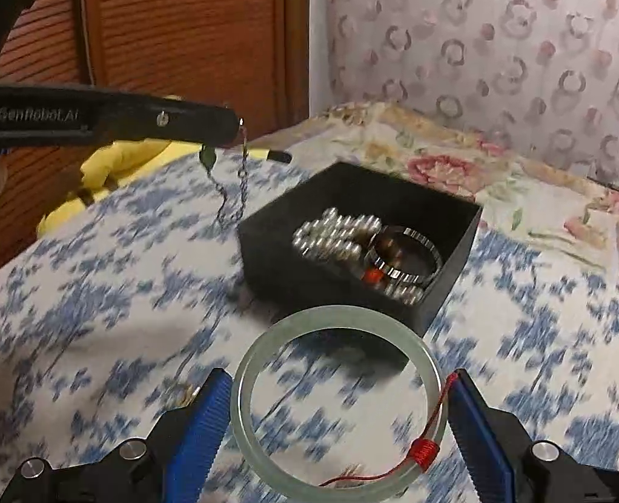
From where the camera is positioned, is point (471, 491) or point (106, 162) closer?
point (471, 491)

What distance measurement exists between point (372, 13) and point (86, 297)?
7.033 ft

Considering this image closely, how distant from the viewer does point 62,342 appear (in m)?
0.24

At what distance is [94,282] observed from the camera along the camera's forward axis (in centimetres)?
28.8

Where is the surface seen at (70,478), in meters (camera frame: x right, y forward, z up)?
(-0.057, 0.061, -0.050)

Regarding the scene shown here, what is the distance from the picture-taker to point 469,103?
179.6cm

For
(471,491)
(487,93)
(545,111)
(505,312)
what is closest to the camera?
(471,491)

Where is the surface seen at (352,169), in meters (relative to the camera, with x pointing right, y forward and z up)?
(0.035, 0.311, 0.069)

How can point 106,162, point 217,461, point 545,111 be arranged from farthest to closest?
point 545,111, point 106,162, point 217,461

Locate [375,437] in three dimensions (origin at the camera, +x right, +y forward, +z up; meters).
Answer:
(0.034, 0.179, -0.099)

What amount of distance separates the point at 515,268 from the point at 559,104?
1.81 m

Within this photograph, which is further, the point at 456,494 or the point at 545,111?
the point at 545,111

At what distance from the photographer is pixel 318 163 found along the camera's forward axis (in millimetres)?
1015

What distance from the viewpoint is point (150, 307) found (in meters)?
0.26

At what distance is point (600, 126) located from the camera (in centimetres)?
140.1

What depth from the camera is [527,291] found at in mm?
261

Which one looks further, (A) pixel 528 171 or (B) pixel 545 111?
(B) pixel 545 111

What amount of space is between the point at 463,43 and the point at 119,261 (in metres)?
1.98

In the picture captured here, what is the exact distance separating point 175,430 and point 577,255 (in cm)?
94.4

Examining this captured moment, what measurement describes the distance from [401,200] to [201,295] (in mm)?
173

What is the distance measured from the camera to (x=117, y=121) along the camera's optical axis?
97 mm

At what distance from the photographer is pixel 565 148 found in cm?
159.1

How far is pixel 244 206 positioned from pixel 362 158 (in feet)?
2.62
